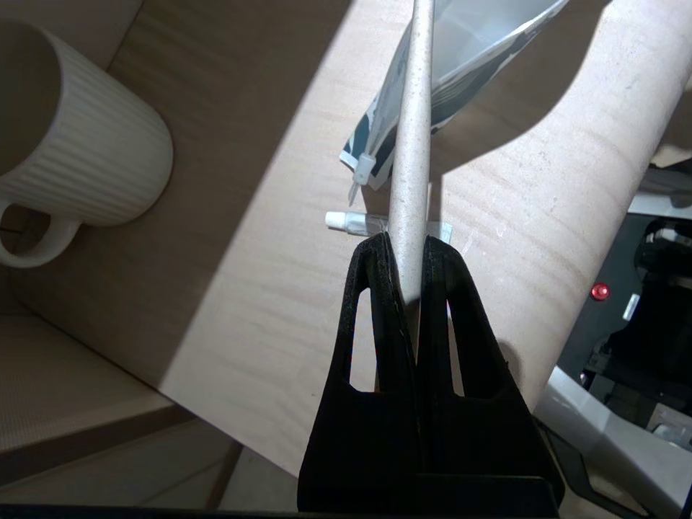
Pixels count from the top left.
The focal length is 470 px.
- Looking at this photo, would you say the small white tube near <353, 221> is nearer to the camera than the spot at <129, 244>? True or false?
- True.
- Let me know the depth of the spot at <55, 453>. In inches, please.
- The spot at <55, 453> sits about 8.3 inches away.
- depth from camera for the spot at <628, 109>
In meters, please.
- 0.259 meters or so.
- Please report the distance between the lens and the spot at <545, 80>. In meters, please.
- Looks like 0.269 meters.
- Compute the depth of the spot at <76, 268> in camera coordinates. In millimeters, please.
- Around 325 millimeters.
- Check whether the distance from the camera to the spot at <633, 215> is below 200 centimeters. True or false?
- True.
